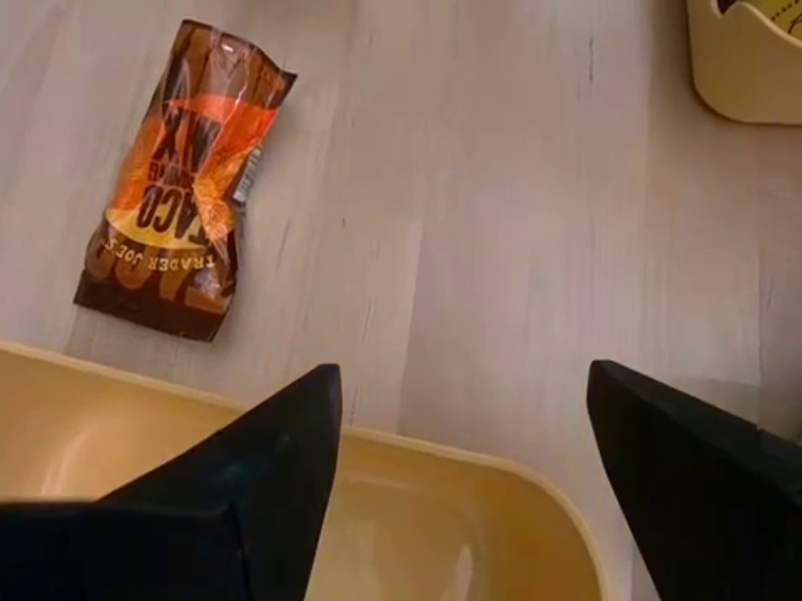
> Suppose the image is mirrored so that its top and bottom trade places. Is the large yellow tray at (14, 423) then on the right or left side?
Left.
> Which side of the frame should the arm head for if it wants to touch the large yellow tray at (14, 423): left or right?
Left.
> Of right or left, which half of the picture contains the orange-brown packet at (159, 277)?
Left.
